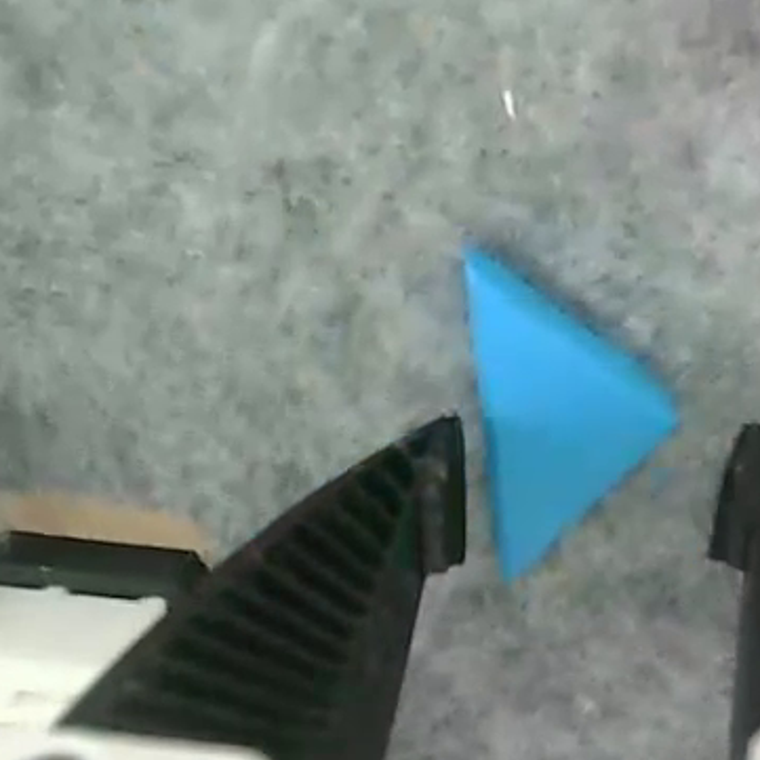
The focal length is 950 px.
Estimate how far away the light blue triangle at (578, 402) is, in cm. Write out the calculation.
Actual span: about 2.3 cm
Edge pixels: (483, 414), (667, 392)
Apparent span = sqrt((667 - 483)^2 + (414 - 392)^2) = 185 px
Depth = focal length * actual span / apparent span = 950 * 2.3 / 185 = 11.8 cm
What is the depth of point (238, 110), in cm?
10.9
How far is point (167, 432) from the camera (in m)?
0.132
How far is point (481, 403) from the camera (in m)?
0.119
